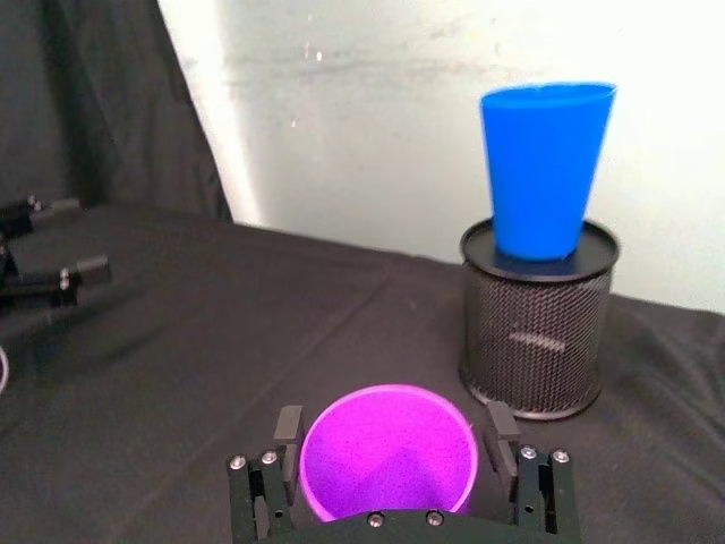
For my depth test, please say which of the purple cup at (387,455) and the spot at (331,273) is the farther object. spot at (331,273)
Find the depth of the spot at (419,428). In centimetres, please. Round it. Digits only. 16
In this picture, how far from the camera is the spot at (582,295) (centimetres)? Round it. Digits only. 22
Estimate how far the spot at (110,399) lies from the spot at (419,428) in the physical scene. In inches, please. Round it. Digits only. 10
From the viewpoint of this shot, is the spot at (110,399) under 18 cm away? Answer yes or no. no
